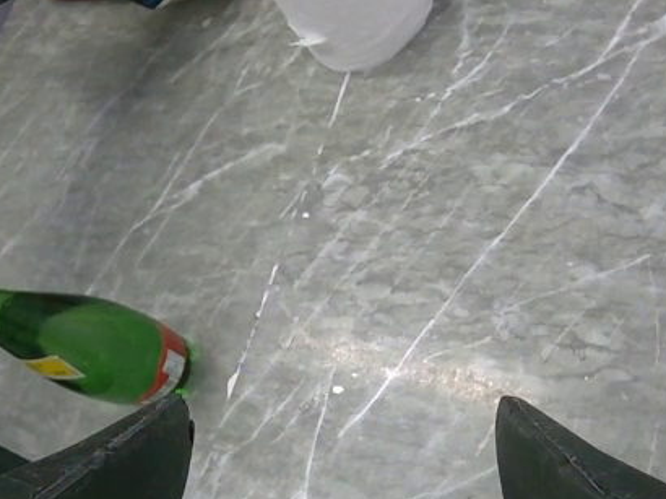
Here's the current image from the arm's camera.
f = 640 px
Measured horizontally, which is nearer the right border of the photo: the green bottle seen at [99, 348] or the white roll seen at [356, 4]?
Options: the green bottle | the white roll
the white roll
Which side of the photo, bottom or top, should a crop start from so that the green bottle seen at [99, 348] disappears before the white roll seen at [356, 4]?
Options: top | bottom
bottom
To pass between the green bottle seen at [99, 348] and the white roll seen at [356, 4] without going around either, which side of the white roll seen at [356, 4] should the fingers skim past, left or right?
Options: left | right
left
